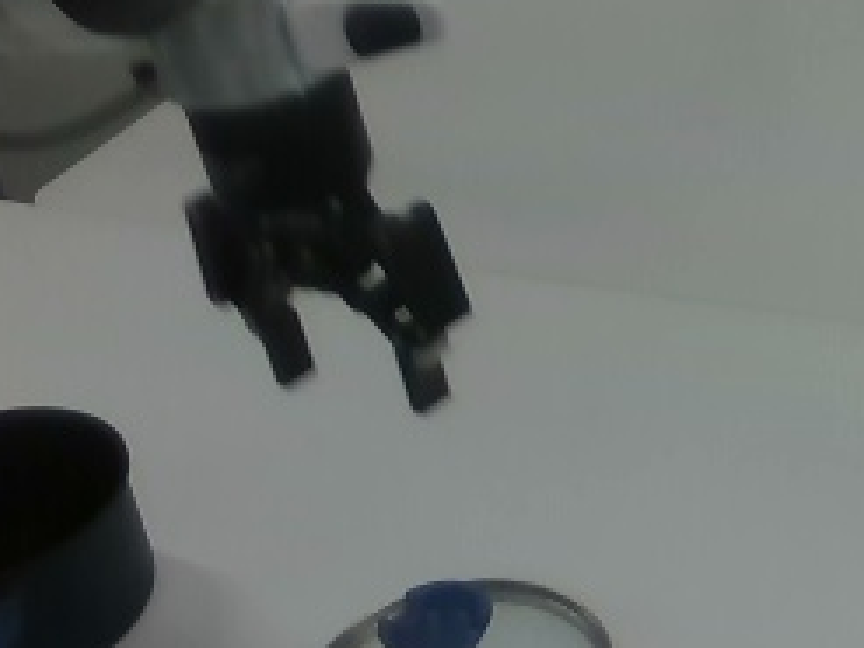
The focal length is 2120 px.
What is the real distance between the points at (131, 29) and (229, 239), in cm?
21.1
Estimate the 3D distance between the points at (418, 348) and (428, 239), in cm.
5.4
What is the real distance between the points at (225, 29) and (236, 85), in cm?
2.5
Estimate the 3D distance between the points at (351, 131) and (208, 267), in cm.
12.7
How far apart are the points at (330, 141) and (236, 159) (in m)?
0.042
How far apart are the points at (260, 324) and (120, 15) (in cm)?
24.9
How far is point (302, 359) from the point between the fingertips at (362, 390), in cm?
4.4
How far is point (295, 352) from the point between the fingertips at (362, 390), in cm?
4.5
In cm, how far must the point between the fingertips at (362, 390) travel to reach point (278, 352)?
4.8
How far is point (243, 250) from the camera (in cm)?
103.2
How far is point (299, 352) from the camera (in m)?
1.049
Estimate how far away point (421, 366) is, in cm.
97.9
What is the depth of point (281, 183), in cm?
93.3
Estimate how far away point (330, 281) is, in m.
0.968
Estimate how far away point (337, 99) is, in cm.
93.7
